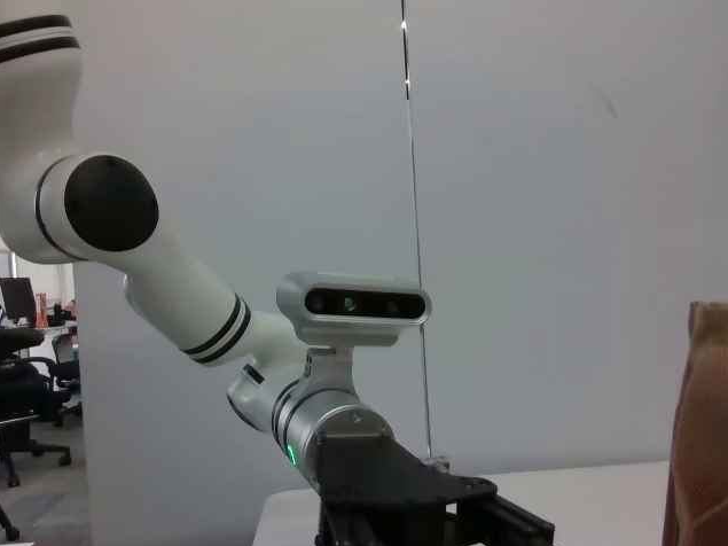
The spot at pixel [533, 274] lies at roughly 86.8 cm from the camera.
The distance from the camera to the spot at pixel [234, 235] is 86.7 cm.
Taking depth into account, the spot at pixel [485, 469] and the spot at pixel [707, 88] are 54.5 cm apart.
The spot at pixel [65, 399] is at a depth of 260.3 cm.
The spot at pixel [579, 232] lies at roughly 86.4 cm from the camera.
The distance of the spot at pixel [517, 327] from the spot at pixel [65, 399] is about 219.9 cm.
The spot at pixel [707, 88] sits 85.2 cm from the camera.
